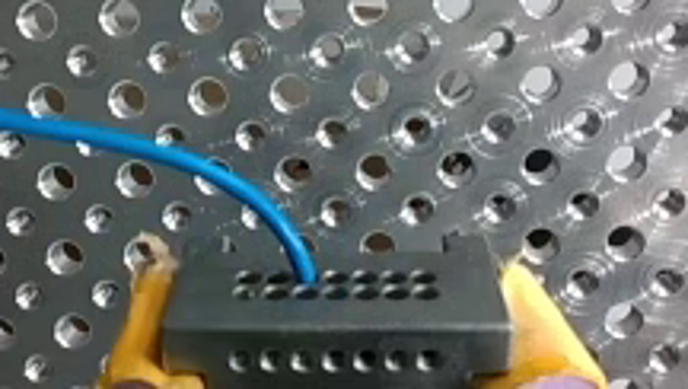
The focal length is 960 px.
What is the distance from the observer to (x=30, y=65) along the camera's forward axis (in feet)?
0.761

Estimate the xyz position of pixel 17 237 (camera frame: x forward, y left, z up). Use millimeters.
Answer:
(243, 83, -11)

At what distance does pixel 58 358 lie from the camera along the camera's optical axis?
25.1cm

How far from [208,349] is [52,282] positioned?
0.137 m

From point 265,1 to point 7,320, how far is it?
107 mm

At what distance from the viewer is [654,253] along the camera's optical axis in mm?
238

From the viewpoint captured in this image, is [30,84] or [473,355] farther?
[30,84]

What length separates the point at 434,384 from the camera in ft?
0.406

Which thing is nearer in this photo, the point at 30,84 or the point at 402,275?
the point at 402,275

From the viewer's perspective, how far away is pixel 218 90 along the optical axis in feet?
0.770

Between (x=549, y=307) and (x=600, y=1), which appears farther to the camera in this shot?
(x=600, y=1)

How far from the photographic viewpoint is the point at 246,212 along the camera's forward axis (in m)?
0.240

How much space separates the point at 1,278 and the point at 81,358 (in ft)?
0.096

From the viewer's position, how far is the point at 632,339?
24.4 cm

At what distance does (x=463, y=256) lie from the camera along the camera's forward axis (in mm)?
132

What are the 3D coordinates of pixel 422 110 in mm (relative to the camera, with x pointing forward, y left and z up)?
(231, -19, 20)

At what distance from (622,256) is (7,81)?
0.158 meters

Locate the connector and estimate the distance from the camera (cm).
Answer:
(336, 317), 12.3 cm
